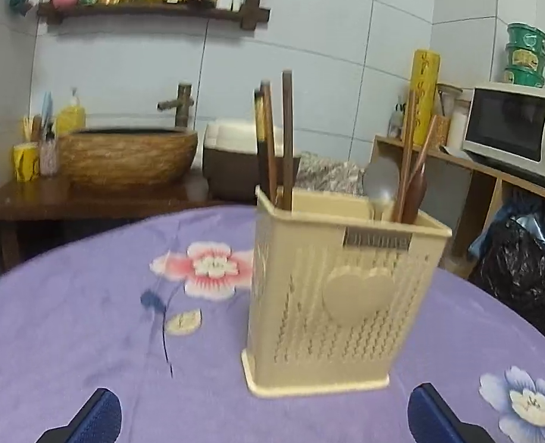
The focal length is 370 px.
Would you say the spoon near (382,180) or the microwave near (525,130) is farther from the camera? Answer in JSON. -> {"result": "microwave"}
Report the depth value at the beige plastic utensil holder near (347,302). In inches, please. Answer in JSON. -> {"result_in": 9.9}
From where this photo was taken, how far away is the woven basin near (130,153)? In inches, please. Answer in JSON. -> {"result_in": 30.5}
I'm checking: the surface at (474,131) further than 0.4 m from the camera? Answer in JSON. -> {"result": true}
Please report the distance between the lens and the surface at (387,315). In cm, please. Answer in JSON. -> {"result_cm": 26.7}
